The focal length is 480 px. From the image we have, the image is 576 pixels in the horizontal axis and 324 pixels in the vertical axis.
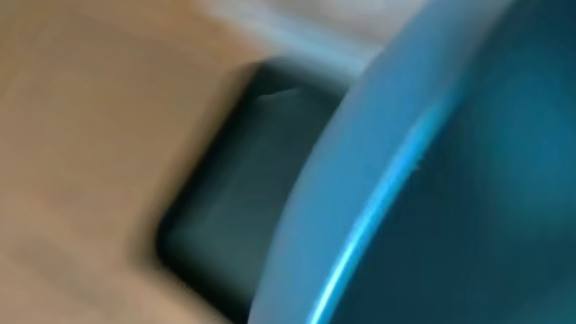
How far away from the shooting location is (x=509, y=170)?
118 mm

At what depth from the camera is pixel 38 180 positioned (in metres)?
0.455

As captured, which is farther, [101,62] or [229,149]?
[101,62]

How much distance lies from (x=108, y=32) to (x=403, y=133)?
48.5cm

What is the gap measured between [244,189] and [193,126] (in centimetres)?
8.2

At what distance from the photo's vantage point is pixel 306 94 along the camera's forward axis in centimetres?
39.2

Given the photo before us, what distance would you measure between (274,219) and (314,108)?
9.4cm

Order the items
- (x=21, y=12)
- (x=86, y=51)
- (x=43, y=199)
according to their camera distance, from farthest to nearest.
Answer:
(x=21, y=12) > (x=86, y=51) > (x=43, y=199)

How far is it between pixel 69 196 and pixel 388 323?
15.64 inches

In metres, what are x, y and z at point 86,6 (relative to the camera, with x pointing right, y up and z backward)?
(-0.219, 0.169, -0.505)

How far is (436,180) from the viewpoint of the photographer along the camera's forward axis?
4.28 inches

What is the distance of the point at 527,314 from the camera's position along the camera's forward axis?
13.7cm

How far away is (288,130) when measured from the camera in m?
0.387

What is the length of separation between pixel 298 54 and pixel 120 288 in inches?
9.88

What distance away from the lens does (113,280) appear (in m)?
0.398

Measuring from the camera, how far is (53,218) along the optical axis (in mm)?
436

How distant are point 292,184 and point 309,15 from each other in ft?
0.494

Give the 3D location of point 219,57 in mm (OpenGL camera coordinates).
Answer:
(-63, 95, -434)

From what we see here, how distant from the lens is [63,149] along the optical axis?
1.498 feet

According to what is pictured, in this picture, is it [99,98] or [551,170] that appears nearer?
[551,170]

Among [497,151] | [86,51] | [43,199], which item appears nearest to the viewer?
[497,151]

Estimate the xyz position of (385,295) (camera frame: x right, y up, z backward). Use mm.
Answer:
(23, -32, -115)

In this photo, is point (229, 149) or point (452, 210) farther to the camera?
point (229, 149)
